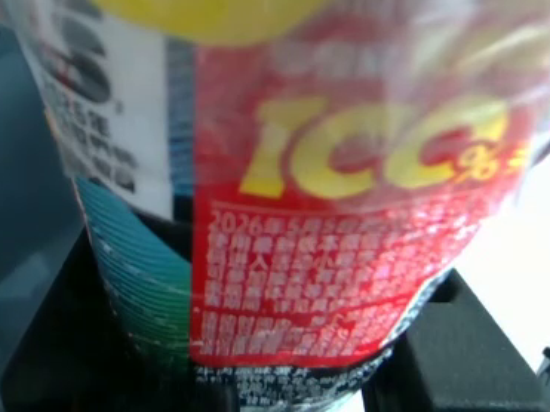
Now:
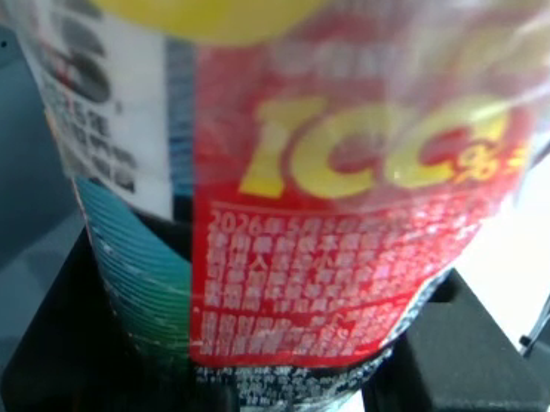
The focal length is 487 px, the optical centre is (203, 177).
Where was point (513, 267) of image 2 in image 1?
[540, 276]
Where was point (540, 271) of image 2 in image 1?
out of view
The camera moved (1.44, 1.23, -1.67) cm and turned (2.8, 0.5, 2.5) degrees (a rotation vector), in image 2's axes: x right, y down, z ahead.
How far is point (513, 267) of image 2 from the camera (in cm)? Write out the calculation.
In image 1: (540, 276)
Lens distortion: too large to triangulate
Depth ≈ 42.9 cm
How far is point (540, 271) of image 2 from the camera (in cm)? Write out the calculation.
In image 1: out of view, so can't triangulate
Depth ≈ 42.9 cm
